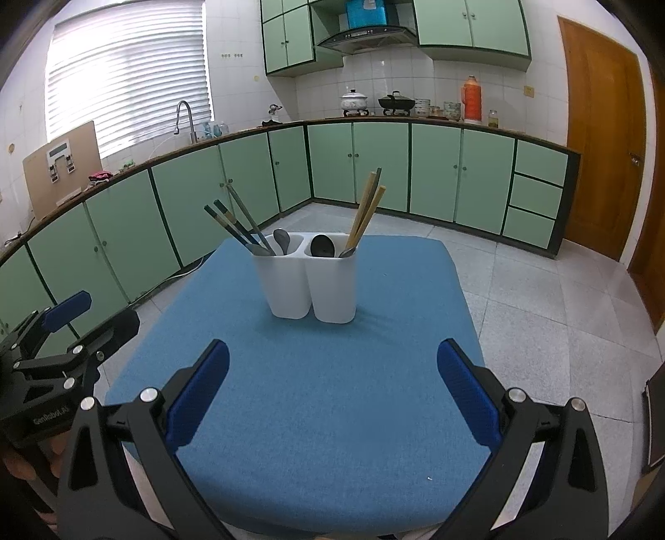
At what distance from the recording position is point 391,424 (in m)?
0.253

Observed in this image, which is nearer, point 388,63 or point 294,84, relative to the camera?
point 388,63

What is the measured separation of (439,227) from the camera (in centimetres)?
175.5

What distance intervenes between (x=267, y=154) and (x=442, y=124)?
4.132 ft

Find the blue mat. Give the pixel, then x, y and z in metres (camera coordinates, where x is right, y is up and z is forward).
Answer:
(324, 416), at (-0.011, -0.170, 0.269)

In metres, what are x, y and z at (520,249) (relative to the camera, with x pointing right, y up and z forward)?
(1.299, 0.159, 1.434)

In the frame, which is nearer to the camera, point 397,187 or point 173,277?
point 173,277

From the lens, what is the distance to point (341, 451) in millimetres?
231

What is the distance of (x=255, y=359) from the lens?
1.130 ft

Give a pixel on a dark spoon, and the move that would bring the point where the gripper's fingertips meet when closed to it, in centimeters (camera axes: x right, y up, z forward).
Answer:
(322, 246), offset (-1.8, 7.5, 24.7)

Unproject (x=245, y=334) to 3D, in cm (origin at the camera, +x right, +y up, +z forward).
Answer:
(-14.2, -9.9, 38.5)

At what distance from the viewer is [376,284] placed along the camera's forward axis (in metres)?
0.468

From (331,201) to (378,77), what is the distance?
50.32 inches

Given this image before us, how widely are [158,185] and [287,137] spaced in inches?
43.74

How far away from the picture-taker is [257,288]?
1.577ft

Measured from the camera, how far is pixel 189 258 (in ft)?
4.824

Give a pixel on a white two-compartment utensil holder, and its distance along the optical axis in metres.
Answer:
(314, 285), 0.362 metres

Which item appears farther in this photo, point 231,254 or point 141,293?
point 141,293

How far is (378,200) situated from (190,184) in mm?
1453

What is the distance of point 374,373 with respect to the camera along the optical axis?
1.034 ft
